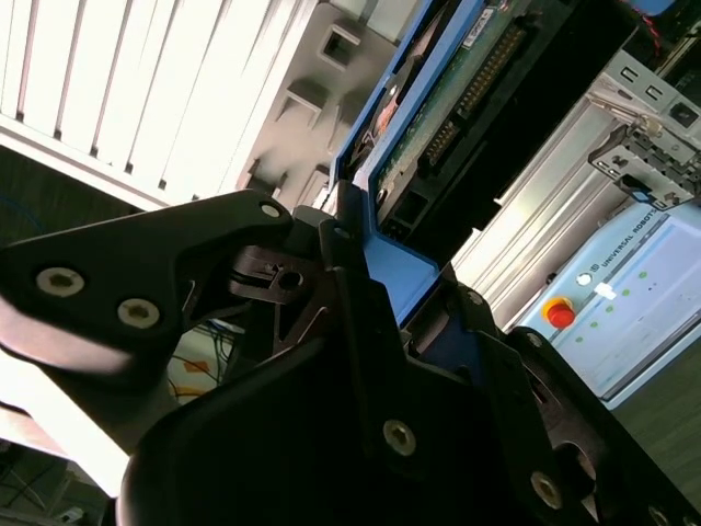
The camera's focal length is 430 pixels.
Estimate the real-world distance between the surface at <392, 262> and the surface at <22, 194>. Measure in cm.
169.5 centimetres

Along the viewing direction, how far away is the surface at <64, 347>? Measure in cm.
6.4 centimetres

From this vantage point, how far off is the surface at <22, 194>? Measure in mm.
1411 millimetres

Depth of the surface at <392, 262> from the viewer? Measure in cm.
13.0 centimetres

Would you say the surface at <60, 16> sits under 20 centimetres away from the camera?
no

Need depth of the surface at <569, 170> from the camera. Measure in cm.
47.7 centimetres

